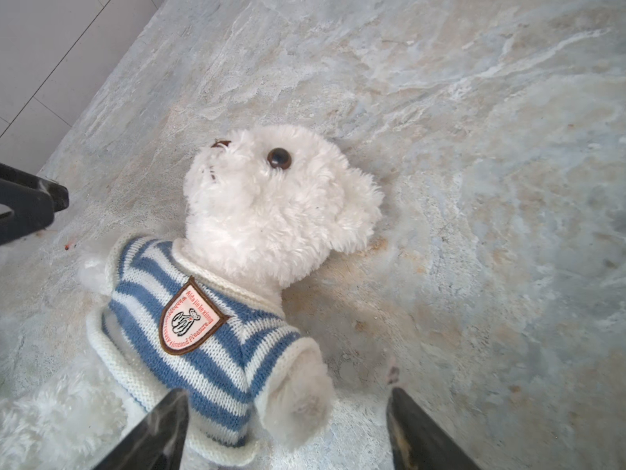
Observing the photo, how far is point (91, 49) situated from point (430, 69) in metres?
0.613

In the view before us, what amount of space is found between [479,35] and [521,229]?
0.628ft

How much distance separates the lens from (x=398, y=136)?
0.857ft

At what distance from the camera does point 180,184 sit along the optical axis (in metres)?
0.308

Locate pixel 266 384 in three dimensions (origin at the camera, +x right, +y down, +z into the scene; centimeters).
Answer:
(-2.4, 7.2, 12.8)

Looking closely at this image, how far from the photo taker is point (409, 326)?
0.194 metres

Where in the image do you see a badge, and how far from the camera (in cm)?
(188, 317), 14.0 cm

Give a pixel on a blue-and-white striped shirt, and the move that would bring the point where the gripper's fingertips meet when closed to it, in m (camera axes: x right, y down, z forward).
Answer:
(204, 349), offset (-0.047, 0.003, 0.046)

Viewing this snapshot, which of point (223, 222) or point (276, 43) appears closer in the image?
point (223, 222)

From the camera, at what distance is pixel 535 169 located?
22.1cm

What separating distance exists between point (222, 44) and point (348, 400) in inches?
18.36

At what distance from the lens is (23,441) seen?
0.125 metres

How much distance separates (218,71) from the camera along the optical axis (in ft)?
1.243

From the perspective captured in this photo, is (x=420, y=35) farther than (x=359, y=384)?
Yes

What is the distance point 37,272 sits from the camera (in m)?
0.311

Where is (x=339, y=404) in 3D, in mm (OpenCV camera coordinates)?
(18, 111, 182)

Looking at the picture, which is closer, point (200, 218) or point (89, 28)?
point (200, 218)

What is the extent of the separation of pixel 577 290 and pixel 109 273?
1.014ft

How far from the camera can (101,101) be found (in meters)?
0.440
